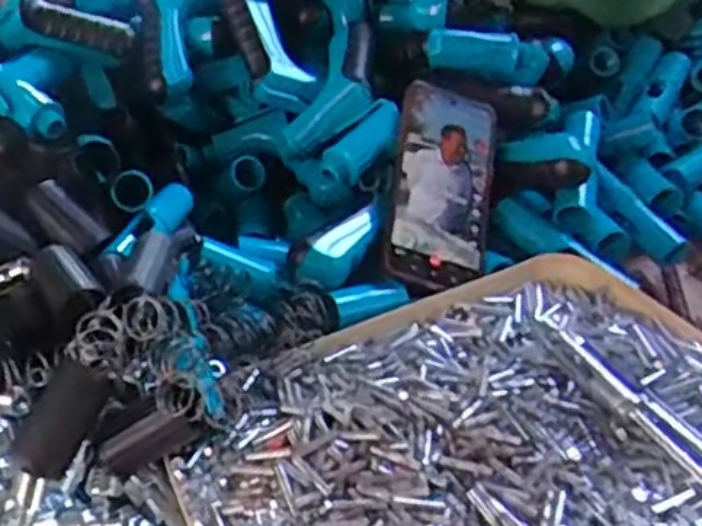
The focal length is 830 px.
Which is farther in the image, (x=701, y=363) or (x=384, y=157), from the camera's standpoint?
(x=384, y=157)

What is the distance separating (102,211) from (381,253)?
0.217m

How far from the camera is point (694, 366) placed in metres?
0.561

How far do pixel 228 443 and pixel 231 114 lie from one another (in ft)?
1.192

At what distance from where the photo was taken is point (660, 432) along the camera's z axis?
0.510 metres

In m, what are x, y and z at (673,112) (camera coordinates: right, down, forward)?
(0.301, -0.143, 0.814)

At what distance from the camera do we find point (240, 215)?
2.351 feet

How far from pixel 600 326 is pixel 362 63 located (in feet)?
0.903

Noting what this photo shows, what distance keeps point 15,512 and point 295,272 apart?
24.2cm

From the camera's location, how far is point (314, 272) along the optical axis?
58.8cm

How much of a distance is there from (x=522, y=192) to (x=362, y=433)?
314 mm

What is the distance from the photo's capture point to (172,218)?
2.092 feet

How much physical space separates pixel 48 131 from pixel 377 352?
309 millimetres

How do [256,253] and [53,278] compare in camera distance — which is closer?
[53,278]

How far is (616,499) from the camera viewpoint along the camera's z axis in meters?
0.481

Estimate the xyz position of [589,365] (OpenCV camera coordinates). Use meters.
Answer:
(0.146, 0.062, 0.539)

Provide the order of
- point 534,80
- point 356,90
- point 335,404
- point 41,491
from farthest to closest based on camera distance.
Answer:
1. point 534,80
2. point 356,90
3. point 335,404
4. point 41,491

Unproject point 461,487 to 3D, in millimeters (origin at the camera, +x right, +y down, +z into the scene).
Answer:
(58, 120, 465)

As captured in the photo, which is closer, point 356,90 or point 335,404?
point 335,404

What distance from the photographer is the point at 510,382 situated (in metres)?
0.533

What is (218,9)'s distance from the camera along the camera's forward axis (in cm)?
71.9

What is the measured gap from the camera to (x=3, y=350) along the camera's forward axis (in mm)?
475

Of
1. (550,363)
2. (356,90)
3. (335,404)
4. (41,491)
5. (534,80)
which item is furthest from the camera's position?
(534,80)
